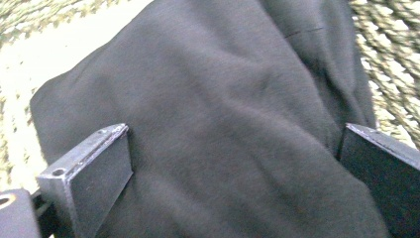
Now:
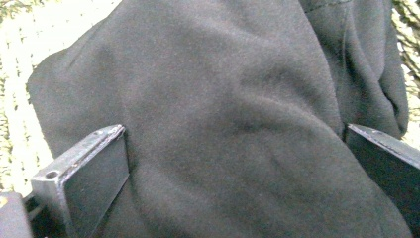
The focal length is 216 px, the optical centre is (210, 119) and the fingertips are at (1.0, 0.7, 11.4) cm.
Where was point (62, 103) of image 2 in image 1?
[63, 120]
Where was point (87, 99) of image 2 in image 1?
[87, 116]
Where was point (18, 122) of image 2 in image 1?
[17, 144]
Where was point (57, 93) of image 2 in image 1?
[59, 111]
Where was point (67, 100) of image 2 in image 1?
[68, 117]
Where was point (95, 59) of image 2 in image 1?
[95, 80]
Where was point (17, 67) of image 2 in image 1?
[16, 91]
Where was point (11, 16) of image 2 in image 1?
[10, 42]
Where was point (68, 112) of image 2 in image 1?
[69, 128]
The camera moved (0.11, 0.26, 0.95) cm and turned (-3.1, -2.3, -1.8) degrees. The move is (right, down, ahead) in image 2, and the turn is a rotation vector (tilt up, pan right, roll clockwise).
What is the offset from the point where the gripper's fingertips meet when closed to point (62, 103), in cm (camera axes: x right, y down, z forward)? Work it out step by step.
Match in image 1: (63, 120)
Lens distortion: small
Without the rotation = (63, 120) rotated by (3.1, 2.3, 1.8) degrees = (75, 104)
Shift in x = 75 - 62 = 13 px
Pixels from centre = 75 - 210 = -135 px
Depth = (focal length · move right - pixels from centre · move ahead) / shift = (216 · 0.11 - (-135) · 0.95) / 13 = (23.76 - (-128.25)) / 13 = 152.01 / 13 = 11.7 cm
Right of the camera = (x - centre x) · depth / focal length = (62 - 210) · 11.7 / 216 = -8.0 cm
Down from the camera = (y - centre y) · depth / focal length = (103 - 119) · 11.7 / 216 = -0.9 cm
Offset = (right, down, depth) - fingertips = (-8.0, -0.9, 11.7) - (1.0, 0.7, 11.4) = (-9.0, -1.6, 0.3) cm
Between the fingers? no
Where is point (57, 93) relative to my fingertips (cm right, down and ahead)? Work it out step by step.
Match in image 1: (59, 111)
Lens distortion: small
Without the rotation = (59, 111) rotated by (3.1, 2.3, 1.8) degrees = (71, 95)
Shift in x = 71 - 57 = 14 px
Pixels from centre = 71 - 210 = -139 px
Depth = (focal length · move right - pixels from centre · move ahead) / shift = (216 · 0.11 - (-139) · 0.95) / 14 = (23.76 - (-132.05)) / 14 = 155.81 / 14 = 11.1 cm
Right of the camera = (x - centre x) · depth / focal length = (57 - 210) · 11.1 / 216 = -7.9 cm
Down from the camera = (y - centre y) · depth / focal length = (93 - 119) · 11.1 / 216 = -1.3 cm
Offset = (right, down, depth) - fingertips = (-7.9, -1.3, 11.1) - (1.0, 0.7, 11.4) = (-8.9, -2.0, -0.3) cm
Between the fingers? no
